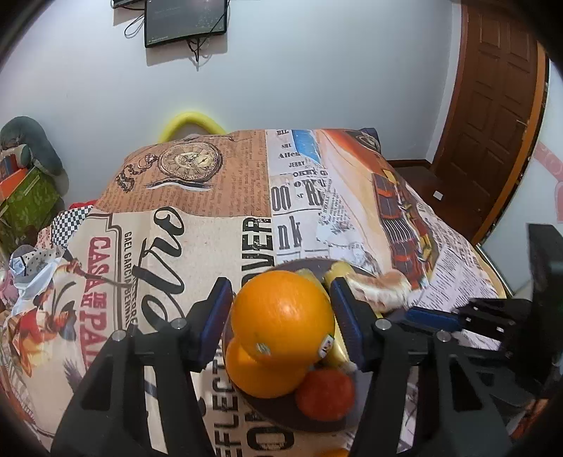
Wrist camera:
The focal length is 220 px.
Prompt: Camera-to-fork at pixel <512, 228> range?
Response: No fork in view, so I can't say.

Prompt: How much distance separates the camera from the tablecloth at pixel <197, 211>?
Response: About 0.314 meters from the camera.

